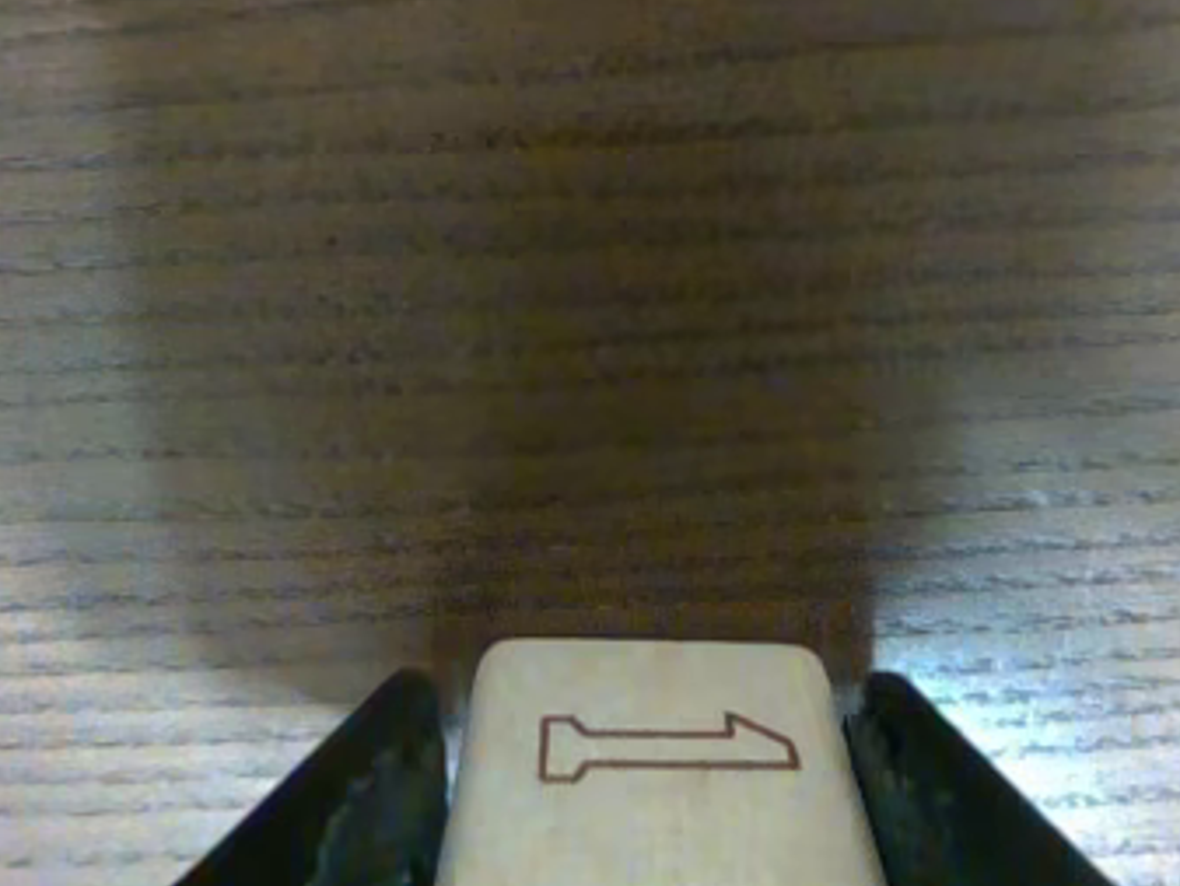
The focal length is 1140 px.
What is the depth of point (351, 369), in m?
0.090
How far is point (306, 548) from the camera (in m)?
0.095
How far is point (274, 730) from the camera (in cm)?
10.0
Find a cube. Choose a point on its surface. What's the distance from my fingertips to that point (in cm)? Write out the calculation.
Where the fingertips would meet: at (623, 739), depth ≈ 9.5 cm
Cube: at (663, 842), depth ≈ 7.2 cm
Ahead = object depth - fingertip depth = 7.2 - 9.5 = -2.3 cm
Right of the fingertips ≈ 0.3 cm
Down from the fingertips ≈ -0.2 cm
Distance = √(ahead² + right² + down²) = √((-2.3)² + 0.3² + (-0.2)²) = 2.3 cm
